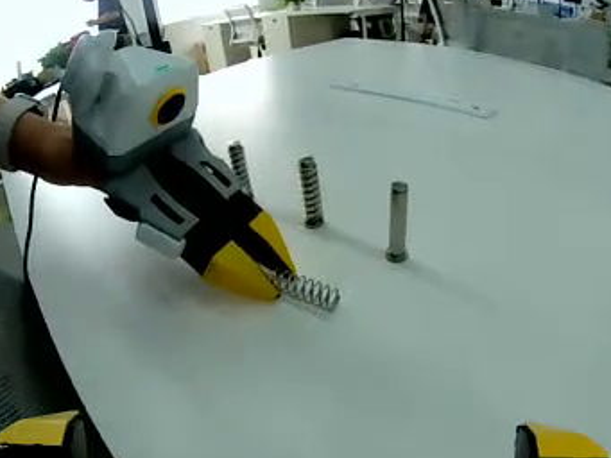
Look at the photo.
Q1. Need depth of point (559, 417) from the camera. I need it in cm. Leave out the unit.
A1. 15.1

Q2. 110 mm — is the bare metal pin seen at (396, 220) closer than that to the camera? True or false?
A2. false

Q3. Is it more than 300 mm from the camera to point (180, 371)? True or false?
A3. false

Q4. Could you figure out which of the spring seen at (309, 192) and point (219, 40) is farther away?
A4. point (219, 40)

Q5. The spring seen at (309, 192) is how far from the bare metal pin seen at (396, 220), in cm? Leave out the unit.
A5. 7.7

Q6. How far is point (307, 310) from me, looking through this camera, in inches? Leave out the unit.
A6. 9.4

